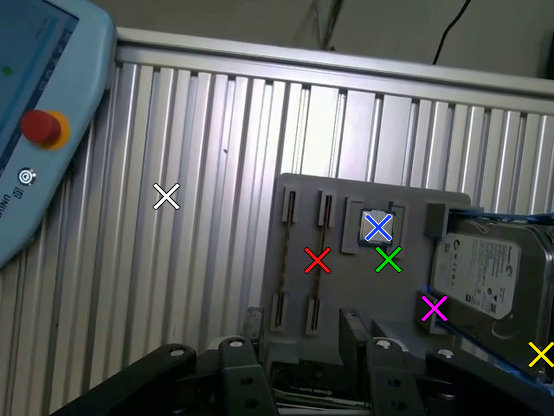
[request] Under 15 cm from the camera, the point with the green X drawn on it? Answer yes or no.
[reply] No
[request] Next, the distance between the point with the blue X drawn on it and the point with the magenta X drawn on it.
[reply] 9.4 cm
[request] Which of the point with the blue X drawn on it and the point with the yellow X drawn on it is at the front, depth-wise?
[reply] The point with the yellow X drawn on it
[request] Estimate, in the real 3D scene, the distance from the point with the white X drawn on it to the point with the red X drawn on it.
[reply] 17.3 cm
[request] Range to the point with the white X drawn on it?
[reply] 36.0 cm
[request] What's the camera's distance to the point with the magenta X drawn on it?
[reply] 32.5 cm
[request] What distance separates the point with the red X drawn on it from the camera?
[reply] 35.7 cm
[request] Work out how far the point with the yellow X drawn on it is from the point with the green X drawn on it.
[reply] 15.7 cm
